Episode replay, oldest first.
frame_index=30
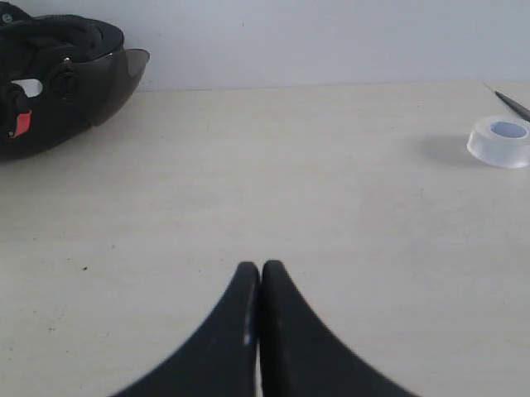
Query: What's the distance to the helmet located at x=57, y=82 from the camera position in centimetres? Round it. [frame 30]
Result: ~43 centimetres
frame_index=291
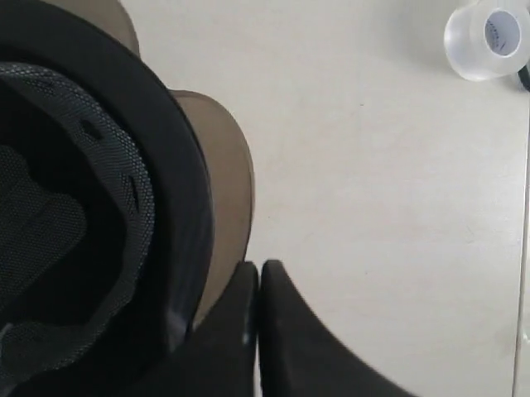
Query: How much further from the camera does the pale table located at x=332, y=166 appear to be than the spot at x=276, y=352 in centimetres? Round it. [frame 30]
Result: ~40 centimetres
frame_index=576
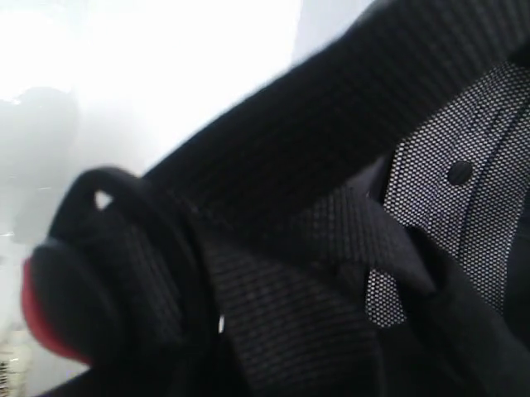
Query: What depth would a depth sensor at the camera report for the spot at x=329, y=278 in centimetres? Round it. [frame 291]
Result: ~33 centimetres
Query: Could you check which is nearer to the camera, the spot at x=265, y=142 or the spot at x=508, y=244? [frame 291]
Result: the spot at x=265, y=142
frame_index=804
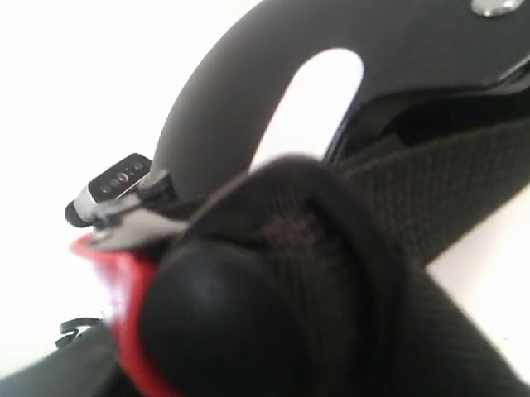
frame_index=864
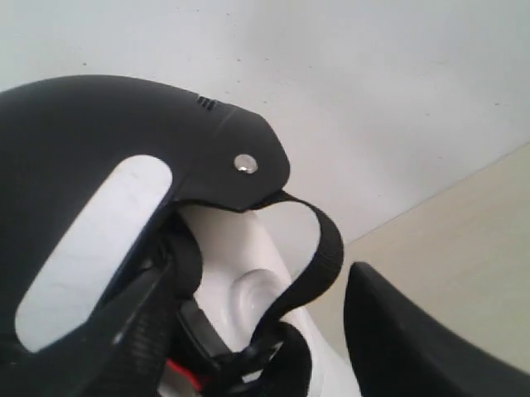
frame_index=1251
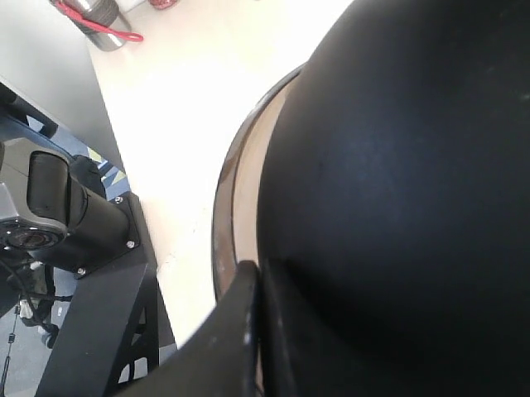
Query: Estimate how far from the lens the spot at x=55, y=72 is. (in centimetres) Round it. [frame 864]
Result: ~62 centimetres
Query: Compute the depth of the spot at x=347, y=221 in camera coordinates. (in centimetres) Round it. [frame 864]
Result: ~72 centimetres
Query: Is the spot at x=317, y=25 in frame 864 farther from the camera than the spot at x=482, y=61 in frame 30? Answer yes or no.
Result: no
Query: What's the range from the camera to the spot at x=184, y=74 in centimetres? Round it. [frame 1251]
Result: ~62 centimetres
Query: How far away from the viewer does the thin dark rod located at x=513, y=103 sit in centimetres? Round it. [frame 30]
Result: ~58 centimetres
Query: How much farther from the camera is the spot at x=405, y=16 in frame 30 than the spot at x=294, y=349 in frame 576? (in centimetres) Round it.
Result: 52 centimetres
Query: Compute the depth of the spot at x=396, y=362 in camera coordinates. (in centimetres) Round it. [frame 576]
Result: ~7 centimetres
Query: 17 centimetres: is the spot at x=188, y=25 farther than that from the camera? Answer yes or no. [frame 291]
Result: yes
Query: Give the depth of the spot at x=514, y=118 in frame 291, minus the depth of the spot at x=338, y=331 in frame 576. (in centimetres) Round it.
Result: 31 centimetres
